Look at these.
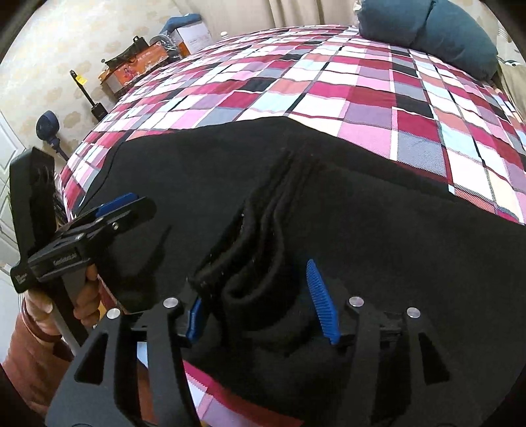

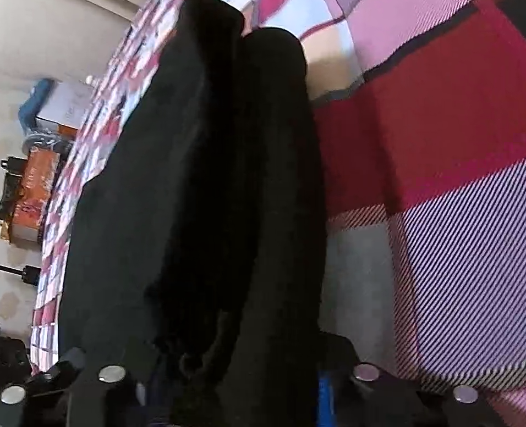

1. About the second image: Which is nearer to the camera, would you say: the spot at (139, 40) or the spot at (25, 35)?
the spot at (139, 40)
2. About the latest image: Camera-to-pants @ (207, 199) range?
approximately 13.9 centimeters
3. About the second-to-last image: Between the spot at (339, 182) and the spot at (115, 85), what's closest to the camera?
the spot at (339, 182)
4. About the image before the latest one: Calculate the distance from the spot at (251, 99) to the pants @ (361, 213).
approximately 26.8 centimeters
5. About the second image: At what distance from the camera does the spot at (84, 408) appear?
approximately 5.9 centimeters
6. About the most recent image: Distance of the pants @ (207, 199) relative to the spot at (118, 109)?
approximately 55.0 centimeters
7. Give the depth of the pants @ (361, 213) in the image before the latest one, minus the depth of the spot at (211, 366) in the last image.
2.5 centimeters
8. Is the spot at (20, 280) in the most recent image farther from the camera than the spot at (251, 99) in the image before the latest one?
yes
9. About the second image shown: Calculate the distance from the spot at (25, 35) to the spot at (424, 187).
approximately 208.9 centimeters
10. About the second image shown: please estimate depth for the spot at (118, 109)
approximately 58.8 centimeters
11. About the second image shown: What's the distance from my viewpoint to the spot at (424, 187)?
approximately 10.5 centimeters
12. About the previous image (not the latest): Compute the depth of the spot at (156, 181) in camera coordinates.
approximately 22.8 centimeters
